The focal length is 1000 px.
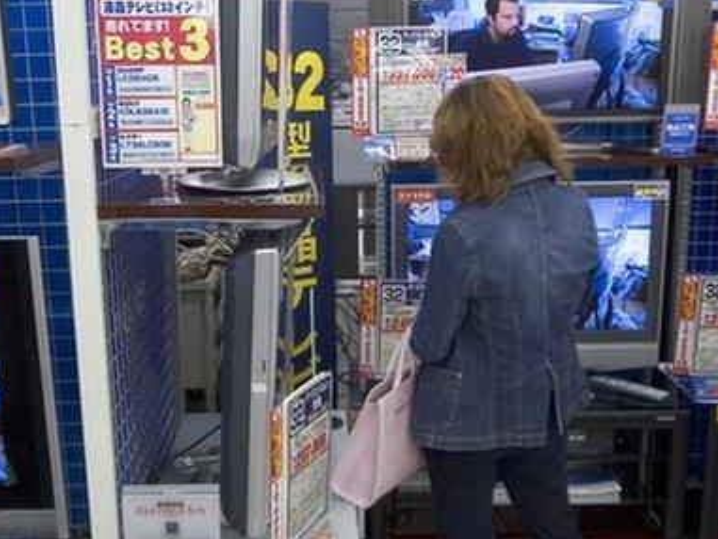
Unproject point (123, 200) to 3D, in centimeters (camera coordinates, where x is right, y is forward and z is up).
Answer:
(-46, 192, 13)

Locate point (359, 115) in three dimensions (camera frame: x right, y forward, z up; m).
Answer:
(0.00, 2.78, 0.42)

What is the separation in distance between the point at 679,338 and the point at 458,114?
1.16 meters

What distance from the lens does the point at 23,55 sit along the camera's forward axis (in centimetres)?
196

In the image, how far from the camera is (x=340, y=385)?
3790 mm

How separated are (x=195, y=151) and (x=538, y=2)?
154 cm

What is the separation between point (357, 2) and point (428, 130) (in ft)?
4.46

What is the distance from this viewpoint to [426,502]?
3.15m

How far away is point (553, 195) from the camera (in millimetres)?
2237

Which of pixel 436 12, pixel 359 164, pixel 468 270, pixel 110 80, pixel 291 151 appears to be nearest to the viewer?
pixel 110 80

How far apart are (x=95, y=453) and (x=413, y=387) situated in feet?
2.74

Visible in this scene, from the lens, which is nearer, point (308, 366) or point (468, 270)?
point (468, 270)

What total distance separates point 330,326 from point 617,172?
46.9 inches

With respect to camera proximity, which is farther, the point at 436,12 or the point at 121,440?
the point at 436,12

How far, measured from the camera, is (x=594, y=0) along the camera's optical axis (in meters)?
2.84

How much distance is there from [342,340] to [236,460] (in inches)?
83.0

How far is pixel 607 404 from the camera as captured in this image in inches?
118

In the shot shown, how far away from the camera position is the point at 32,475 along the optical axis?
1.81m

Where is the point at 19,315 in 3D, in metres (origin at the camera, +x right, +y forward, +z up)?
(-0.60, 1.71, -0.08)

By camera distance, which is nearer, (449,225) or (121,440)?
(121,440)

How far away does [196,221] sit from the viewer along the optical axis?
164 centimetres

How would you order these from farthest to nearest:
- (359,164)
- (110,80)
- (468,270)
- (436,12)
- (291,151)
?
(359,164) > (291,151) > (436,12) > (468,270) > (110,80)

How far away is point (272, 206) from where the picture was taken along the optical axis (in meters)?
1.64
